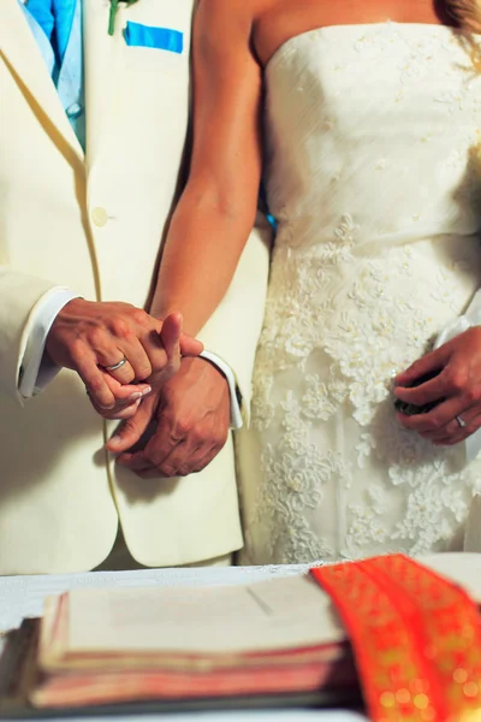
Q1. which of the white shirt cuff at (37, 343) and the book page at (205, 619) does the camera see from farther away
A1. The white shirt cuff.

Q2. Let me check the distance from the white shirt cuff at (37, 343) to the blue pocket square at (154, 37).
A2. 0.51 m.

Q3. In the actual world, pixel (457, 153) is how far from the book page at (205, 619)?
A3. 0.89 m.

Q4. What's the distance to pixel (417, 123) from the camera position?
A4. 1.65 m.

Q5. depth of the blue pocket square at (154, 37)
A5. 1.68 m.

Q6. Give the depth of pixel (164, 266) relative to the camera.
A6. 1.64 m.

